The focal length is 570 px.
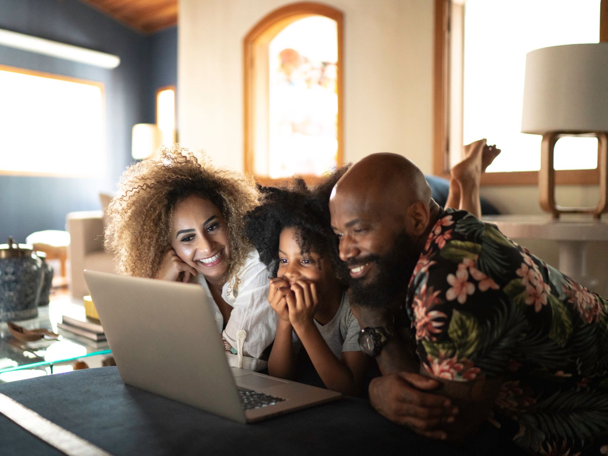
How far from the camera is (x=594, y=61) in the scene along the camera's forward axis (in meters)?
2.23

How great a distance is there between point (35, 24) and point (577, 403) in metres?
7.05

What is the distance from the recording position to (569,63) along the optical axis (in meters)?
2.26

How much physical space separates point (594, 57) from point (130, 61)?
645 centimetres

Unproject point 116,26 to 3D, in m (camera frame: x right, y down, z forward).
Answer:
(-2.41, -2.60, 7.28)

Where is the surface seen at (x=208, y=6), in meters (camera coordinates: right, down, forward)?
(-0.86, -1.99, 5.09)

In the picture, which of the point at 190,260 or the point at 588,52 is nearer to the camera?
the point at 190,260

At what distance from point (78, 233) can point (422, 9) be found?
9.12 feet

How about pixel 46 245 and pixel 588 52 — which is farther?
pixel 46 245

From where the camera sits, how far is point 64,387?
42.5 inches

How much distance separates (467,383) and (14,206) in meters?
6.60

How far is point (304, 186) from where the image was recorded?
1.31 metres

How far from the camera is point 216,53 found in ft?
16.7

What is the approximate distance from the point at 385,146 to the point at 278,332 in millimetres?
2858

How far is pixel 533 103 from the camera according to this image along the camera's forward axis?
2374 mm

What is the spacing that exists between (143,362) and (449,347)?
557 mm

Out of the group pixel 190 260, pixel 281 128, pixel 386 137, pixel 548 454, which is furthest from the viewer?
pixel 281 128

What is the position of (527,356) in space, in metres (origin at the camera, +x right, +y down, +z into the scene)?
(0.35, 0.20, 0.89)

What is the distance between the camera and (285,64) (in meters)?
5.01

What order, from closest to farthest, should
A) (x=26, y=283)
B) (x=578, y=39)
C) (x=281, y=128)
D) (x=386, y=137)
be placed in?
(x=26, y=283), (x=578, y=39), (x=386, y=137), (x=281, y=128)

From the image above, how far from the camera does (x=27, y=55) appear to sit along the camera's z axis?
6.44 meters

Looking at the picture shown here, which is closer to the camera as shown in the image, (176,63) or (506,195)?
(506,195)

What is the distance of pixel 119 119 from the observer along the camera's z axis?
24.3 feet
